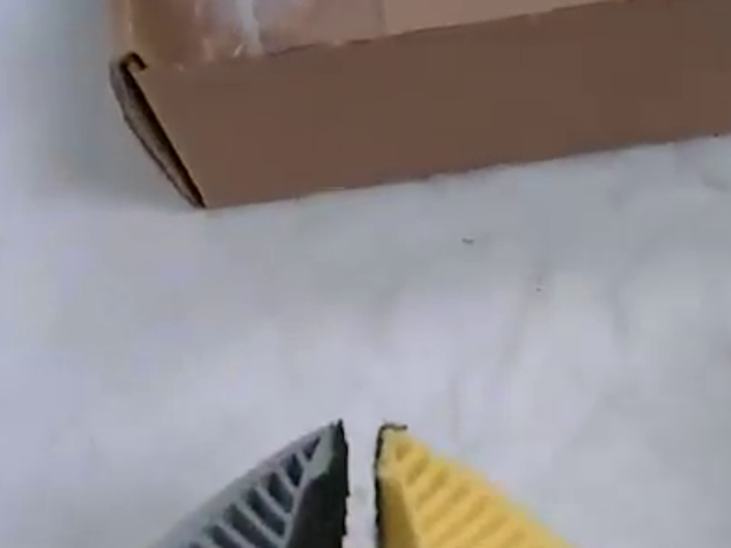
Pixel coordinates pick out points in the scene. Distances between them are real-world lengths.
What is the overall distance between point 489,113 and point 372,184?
33 millimetres

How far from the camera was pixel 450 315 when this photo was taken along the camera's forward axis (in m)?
0.18

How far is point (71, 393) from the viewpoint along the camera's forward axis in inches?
6.97

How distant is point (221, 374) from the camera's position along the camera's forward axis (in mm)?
176

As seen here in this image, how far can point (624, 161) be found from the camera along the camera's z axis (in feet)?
0.62

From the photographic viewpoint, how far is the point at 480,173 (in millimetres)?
190

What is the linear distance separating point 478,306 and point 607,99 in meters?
0.05

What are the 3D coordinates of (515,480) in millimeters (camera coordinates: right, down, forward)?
(29, 41, 162)

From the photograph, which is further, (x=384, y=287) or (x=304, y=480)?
(x=384, y=287)

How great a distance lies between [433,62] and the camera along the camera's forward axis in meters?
0.15

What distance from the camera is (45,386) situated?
0.585 ft

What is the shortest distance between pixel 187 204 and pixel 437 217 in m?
0.06

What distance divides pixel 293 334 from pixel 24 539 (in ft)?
0.21

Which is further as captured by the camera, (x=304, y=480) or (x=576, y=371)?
(x=576, y=371)

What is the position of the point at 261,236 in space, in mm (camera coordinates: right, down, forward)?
(-23, -8, 188)

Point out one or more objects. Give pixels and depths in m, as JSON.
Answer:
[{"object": "cardboard box", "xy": [515, 102], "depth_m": 0.168}]

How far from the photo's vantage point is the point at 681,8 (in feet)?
0.49
